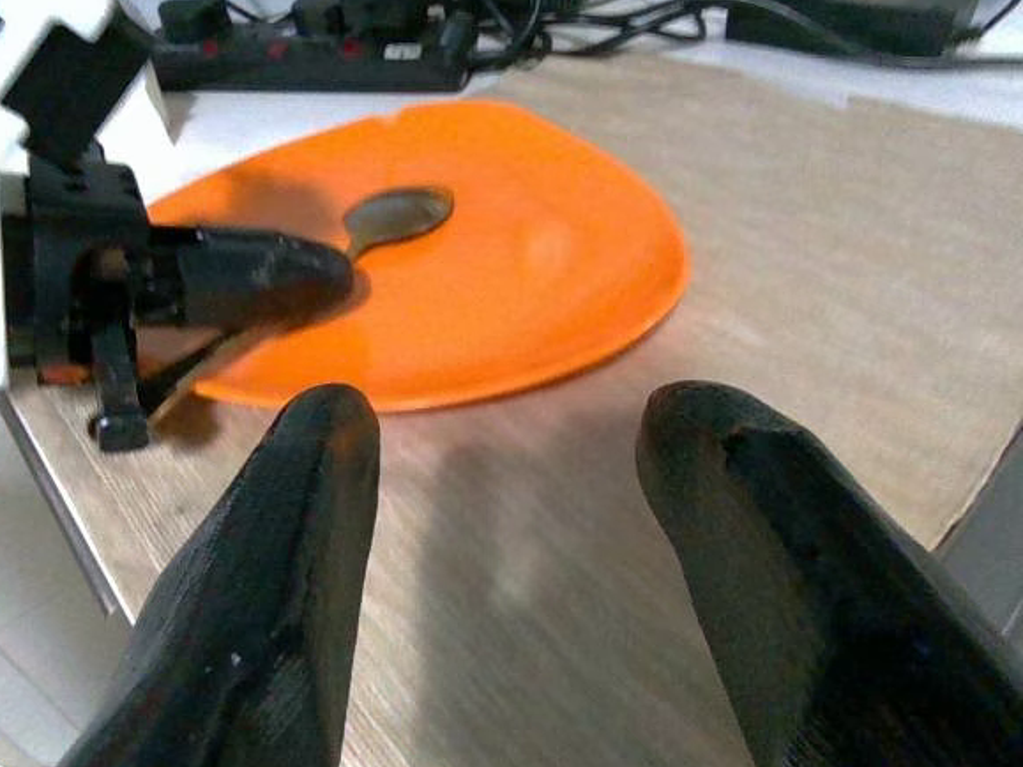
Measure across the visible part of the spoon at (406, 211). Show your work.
True size ≈ 4.9 cm
Endpoints: (346, 233), (451, 195)
Apparent size = √((451 - 346)² + (233 - 195)²) = 112 px
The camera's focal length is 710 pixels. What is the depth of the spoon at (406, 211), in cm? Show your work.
Depth = focal length · true size / apparent size = 710 · 4.9 / 112 = 31.1 cm
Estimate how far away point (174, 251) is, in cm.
20.2
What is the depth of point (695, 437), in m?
0.08
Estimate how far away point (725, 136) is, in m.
0.35
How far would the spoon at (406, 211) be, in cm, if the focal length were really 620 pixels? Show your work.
Depth = focal length · true size / apparent size = 620 · 4.9 / 112 = 27.1 cm
